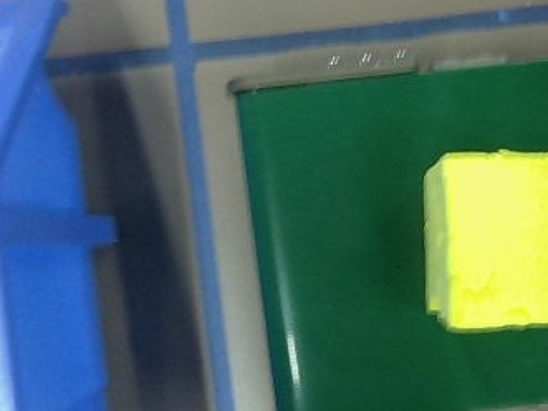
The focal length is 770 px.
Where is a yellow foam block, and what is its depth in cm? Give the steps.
Pixel: (517, 221)
Edges: (514, 152), (520, 326)
Span in pixels = √((520 - 514)² + (326 - 152)²) = 174 px
Actual span ≈ 6.8 cm
Depth = focal length × actual span / span in pixels = 770 × 6.8 / 174 = 30.1 cm
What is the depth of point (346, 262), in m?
0.32
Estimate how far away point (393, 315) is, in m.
0.32
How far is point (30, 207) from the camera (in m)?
0.30
